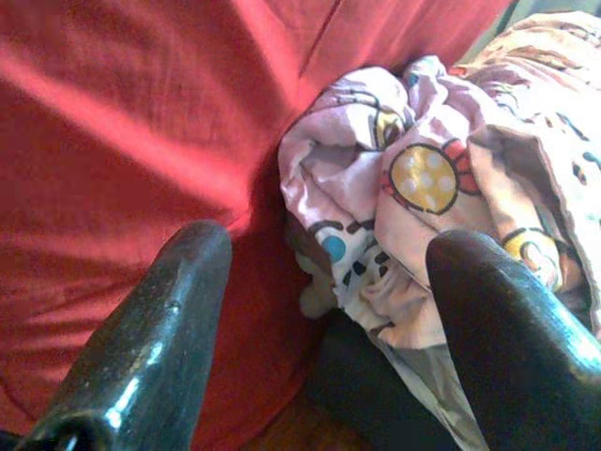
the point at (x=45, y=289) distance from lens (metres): 0.230
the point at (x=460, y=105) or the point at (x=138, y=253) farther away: point at (x=460, y=105)
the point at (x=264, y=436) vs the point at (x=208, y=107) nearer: point at (x=208, y=107)
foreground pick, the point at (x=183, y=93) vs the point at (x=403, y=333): point at (x=183, y=93)
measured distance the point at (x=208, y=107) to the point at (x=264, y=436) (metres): 0.577
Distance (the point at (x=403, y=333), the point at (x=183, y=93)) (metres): 0.289
